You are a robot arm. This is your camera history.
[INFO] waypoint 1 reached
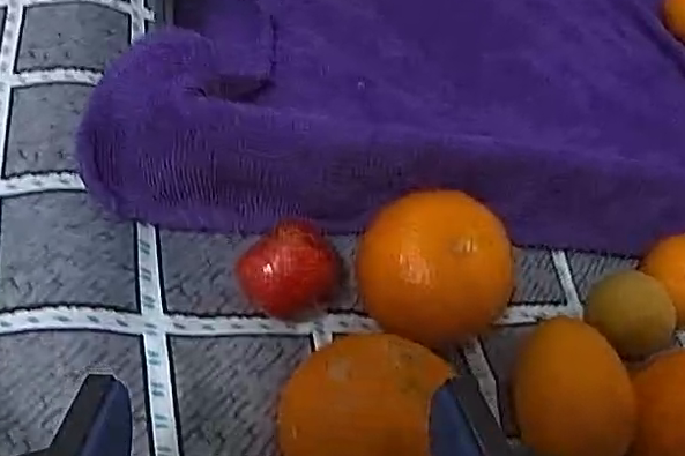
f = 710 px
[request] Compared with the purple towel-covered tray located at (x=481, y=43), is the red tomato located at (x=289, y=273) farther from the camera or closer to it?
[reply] Closer.
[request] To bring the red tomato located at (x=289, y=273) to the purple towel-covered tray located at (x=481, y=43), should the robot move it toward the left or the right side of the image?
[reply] Right.
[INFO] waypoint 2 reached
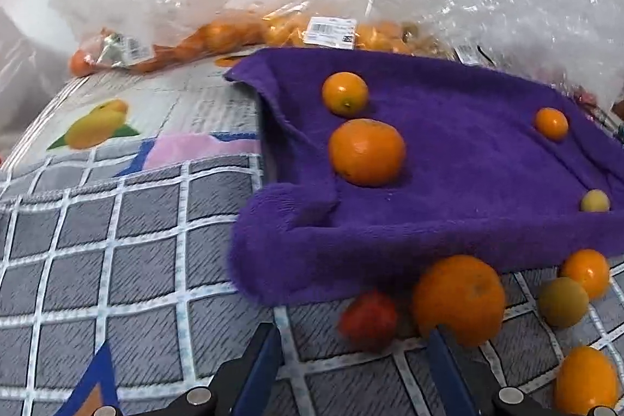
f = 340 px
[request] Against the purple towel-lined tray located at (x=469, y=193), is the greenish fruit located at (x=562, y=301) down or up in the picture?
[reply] Down.
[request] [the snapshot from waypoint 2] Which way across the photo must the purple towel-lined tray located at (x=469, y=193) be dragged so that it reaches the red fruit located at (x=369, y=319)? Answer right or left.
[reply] Left.
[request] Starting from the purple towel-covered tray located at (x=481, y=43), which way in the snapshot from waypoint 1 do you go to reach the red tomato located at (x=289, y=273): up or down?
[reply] Down.
